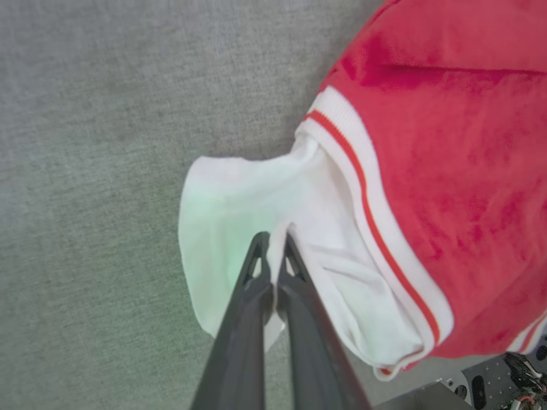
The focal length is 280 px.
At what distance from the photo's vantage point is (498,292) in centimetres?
14.9

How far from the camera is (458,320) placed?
13.7 centimetres

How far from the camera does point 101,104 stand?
0.11 meters

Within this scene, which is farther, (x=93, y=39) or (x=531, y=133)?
(x=531, y=133)

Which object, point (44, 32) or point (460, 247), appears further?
point (460, 247)

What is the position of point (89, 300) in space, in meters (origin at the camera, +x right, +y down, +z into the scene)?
(-0.077, 0.040, 0.116)

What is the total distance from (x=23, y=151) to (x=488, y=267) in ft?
0.73

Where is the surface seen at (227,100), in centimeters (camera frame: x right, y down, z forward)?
(-1.9, -4.4, 11.5)

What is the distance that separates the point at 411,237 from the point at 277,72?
0.326 feet

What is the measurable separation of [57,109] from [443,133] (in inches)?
6.77

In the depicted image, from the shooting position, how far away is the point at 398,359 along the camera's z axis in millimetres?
136

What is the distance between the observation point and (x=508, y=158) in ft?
0.46

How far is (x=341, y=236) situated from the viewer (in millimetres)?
131

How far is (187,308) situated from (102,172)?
0.07 metres

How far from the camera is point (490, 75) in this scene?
13.4cm

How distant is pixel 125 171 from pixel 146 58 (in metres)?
0.05

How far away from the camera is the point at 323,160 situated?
0.392 feet

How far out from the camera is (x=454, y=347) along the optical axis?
15.8 centimetres

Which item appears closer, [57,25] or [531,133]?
[57,25]

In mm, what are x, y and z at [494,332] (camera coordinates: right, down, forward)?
(132, 77, 162)
